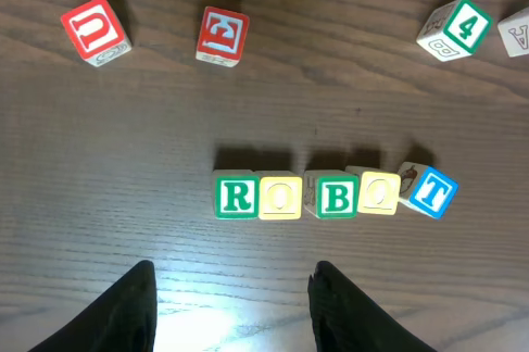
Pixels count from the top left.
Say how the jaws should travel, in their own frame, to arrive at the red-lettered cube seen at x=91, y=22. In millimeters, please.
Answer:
86 mm to the left, then 51 mm up, then 161 mm forward
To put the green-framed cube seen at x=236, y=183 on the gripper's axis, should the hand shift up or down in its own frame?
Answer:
down
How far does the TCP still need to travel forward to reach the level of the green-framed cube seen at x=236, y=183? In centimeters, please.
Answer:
around 13.7 cm
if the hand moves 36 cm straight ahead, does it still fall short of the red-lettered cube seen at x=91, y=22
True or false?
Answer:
false
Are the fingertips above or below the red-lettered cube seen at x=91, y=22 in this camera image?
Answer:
below
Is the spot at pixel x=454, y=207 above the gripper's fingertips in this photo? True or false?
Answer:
true
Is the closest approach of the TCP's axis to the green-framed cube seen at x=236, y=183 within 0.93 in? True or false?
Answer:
false
